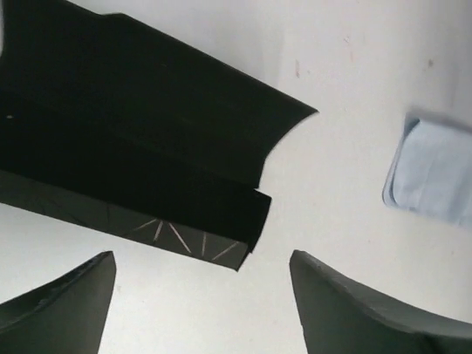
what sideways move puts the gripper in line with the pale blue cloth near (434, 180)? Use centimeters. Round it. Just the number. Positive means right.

18

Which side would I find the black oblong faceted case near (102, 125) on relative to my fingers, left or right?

left

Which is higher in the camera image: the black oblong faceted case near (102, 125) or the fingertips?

The black oblong faceted case near (102, 125).

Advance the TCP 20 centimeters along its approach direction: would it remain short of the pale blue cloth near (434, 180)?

No.

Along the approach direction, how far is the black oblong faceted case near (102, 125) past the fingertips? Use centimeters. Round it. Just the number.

8

